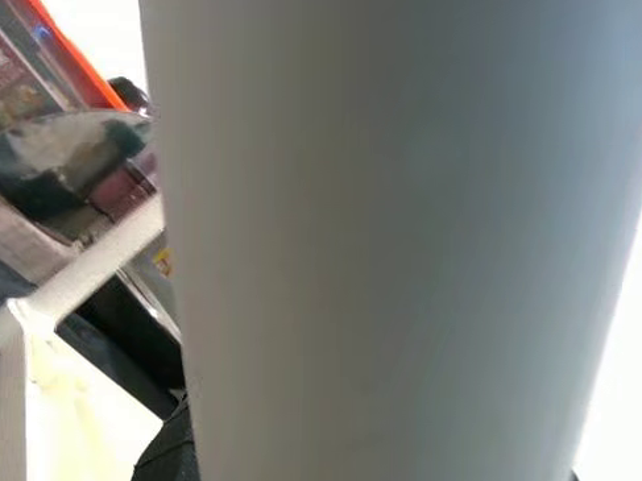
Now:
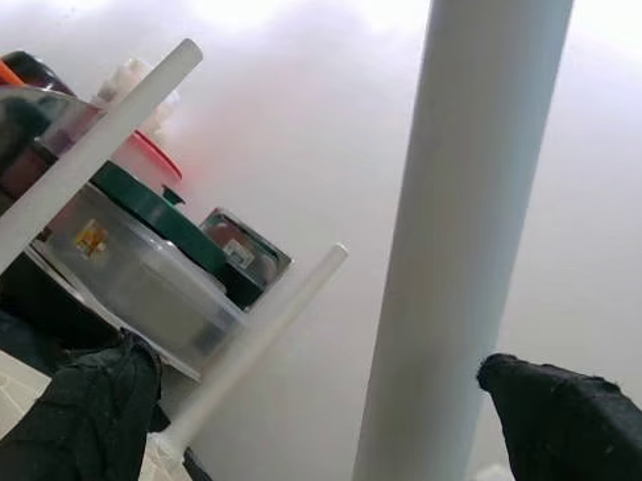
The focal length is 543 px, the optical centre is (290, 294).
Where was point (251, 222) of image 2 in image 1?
hidden
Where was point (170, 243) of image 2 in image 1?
hidden
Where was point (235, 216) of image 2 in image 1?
hidden
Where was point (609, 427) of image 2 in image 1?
on the gripper
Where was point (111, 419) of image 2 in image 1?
on the gripper
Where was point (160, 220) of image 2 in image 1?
hidden
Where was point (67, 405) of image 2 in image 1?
on the gripper
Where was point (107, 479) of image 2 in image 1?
on the gripper
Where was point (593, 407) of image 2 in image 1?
on the gripper
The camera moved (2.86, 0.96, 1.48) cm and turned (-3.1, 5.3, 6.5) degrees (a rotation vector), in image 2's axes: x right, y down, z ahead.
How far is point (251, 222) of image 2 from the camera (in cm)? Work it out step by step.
Same point in image 1: hidden, so can't triangulate
Depth by eye ≈ 113.1 cm
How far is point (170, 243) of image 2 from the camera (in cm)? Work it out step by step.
Same point in image 1: hidden, so can't triangulate
Depth by eye ≈ 85.6 cm
